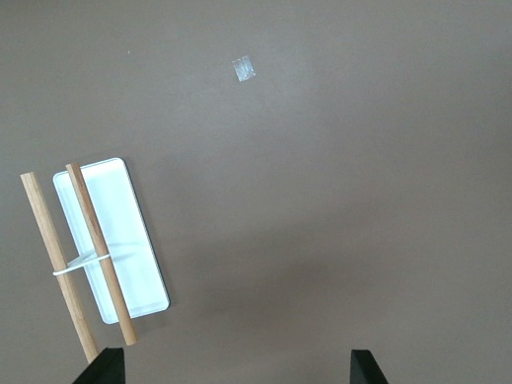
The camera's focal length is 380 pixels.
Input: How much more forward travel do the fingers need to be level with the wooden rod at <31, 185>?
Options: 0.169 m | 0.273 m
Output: 0.273 m
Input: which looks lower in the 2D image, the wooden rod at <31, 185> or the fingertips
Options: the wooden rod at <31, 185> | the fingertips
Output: the fingertips
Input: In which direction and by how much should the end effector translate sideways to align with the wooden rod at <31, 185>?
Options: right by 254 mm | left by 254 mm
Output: left by 254 mm
